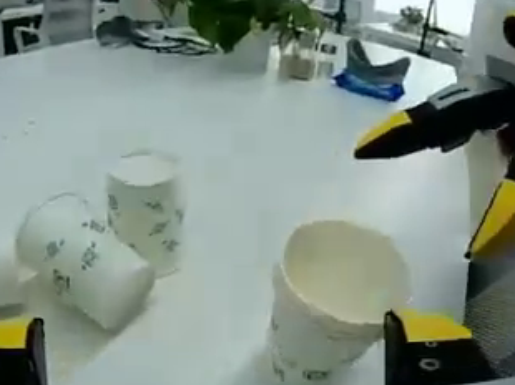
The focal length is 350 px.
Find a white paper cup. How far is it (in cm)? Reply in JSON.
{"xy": [147, 201], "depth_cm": 24.1}
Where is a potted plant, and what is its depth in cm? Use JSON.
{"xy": [240, 7], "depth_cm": 75.1}
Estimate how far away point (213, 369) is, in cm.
19.9
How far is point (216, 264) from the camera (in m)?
0.29
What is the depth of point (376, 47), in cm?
166.2
